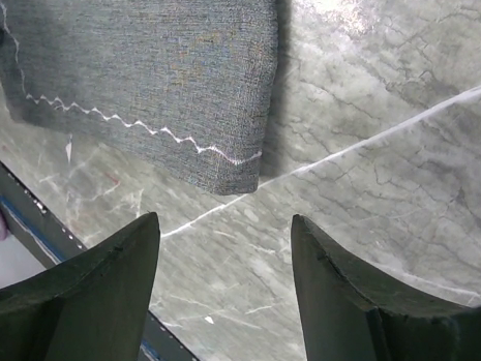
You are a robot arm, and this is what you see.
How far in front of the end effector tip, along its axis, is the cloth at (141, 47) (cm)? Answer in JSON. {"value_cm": 11.1}
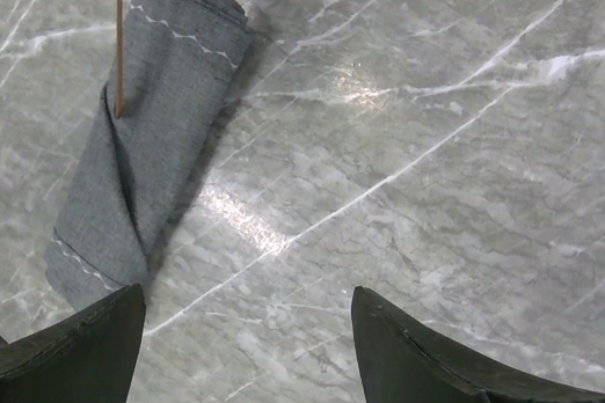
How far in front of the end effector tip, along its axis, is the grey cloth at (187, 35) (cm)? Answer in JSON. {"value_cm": 20.8}
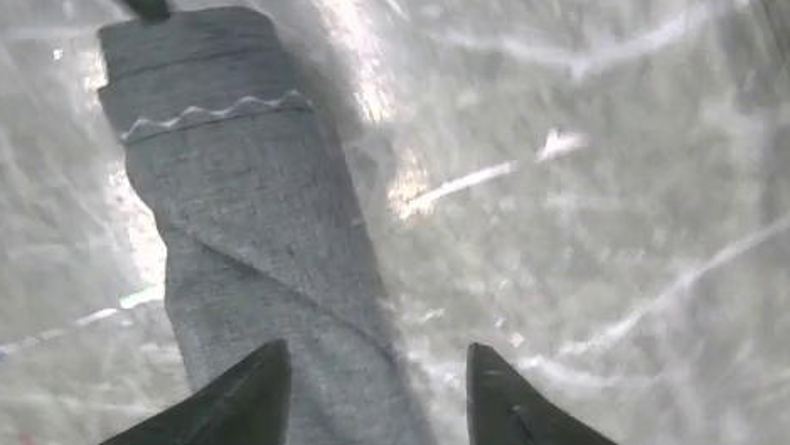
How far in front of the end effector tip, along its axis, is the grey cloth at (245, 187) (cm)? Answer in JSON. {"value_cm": 12.6}
